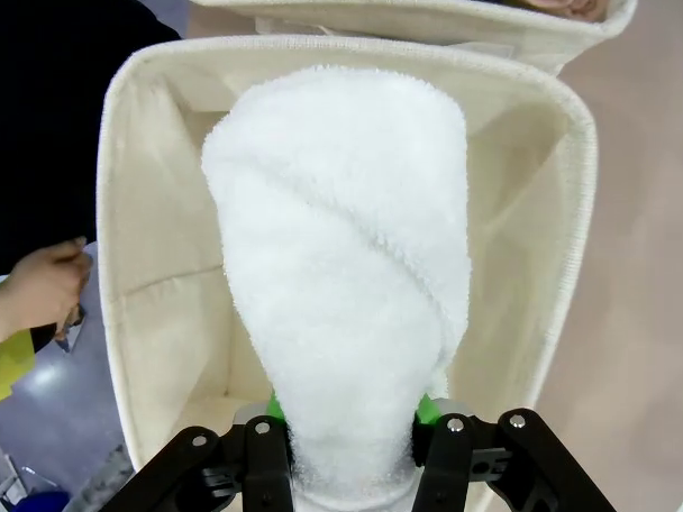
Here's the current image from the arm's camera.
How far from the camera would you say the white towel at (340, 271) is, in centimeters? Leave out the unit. 9.0
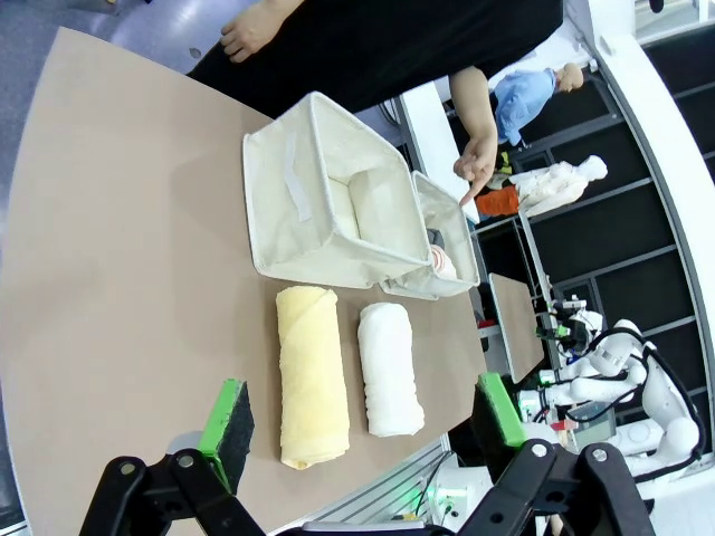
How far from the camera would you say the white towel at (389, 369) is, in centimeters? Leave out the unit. 59.2
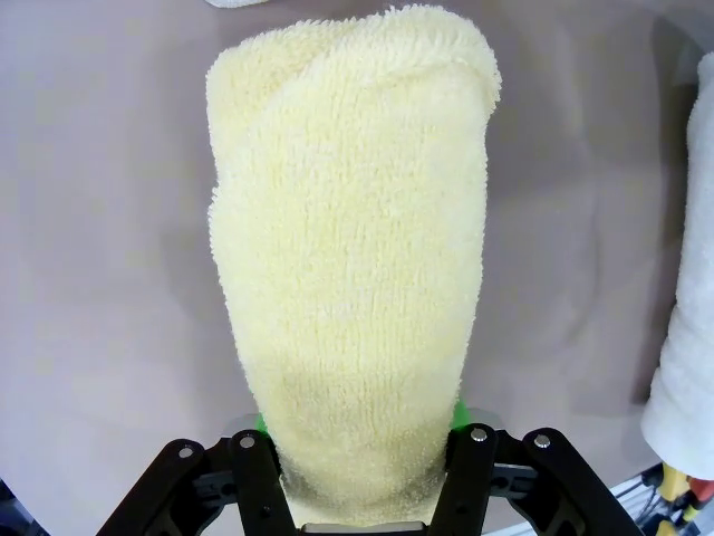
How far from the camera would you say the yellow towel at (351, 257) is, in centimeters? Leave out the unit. 8.2
